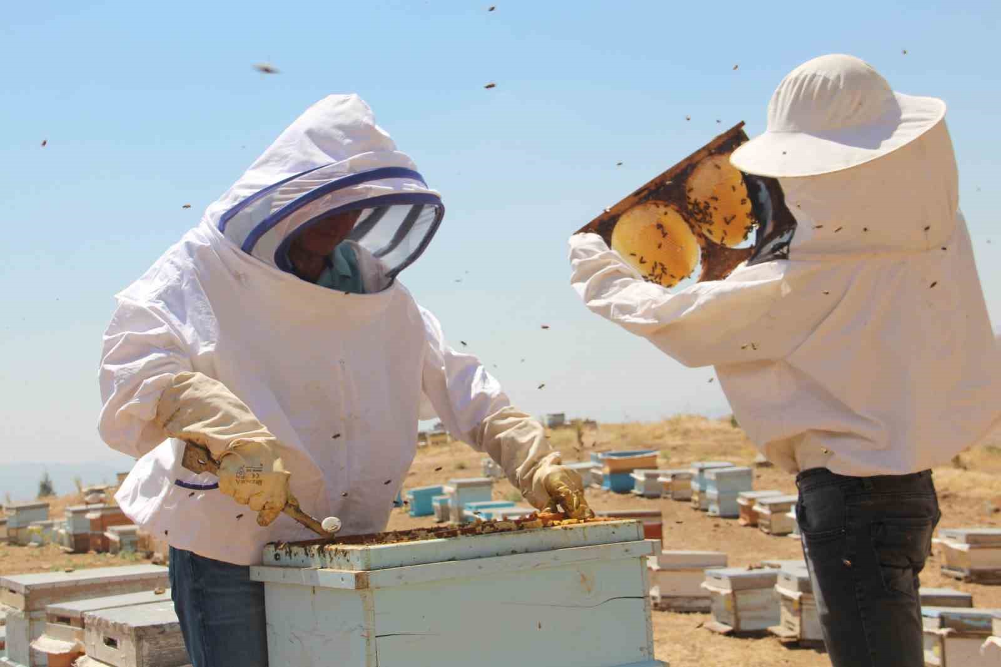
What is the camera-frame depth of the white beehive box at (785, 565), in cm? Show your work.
Edge pixels: (761, 565), (805, 563)
Physical size parallel to the image plane ≈ 30.9 cm
Size in the image = √((805 − 761)² + (565 − 563)²) = 44 px
Focal length ≈ 1050 px
Distance from the camera = focal length × physical size / size in the image = 1050 × 30.9 / 44 = 737.4 cm
